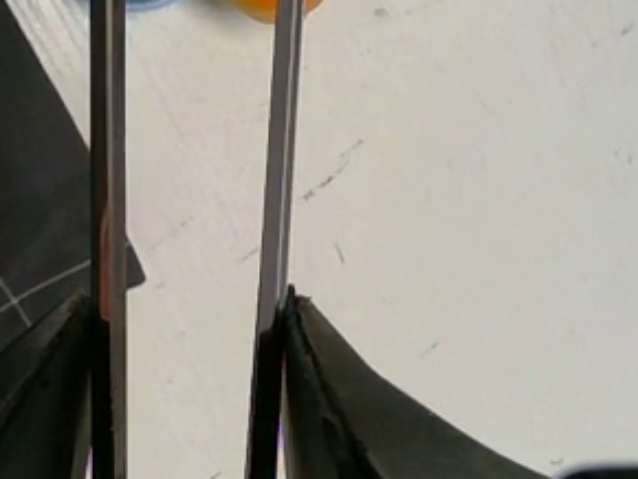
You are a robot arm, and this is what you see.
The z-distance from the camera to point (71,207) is 28.3 cm.
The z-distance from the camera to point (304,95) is 31.9 cm.
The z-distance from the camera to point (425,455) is 8.2 cm.
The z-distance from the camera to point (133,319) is 31.4 cm.
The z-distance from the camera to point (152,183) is 30.0 cm.
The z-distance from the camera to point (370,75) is 33.1 cm.
